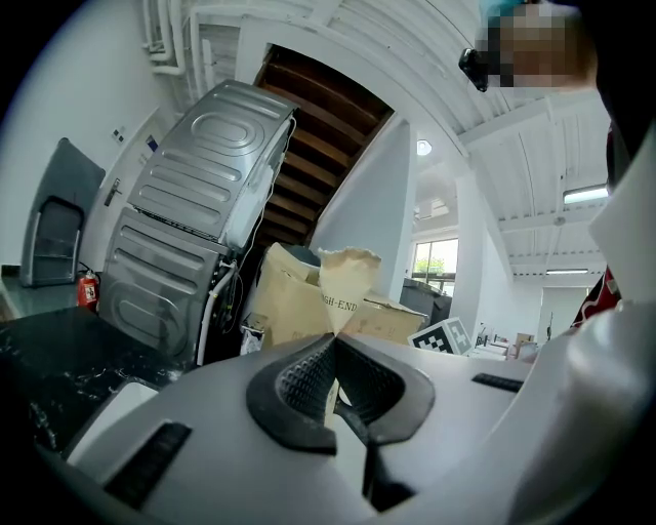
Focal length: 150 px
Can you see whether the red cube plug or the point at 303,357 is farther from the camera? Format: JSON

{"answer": null}

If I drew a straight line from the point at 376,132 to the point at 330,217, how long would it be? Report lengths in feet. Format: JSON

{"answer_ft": 3.8}

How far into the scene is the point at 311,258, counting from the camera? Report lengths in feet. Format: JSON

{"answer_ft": 4.3}

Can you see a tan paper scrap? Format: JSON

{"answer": true}

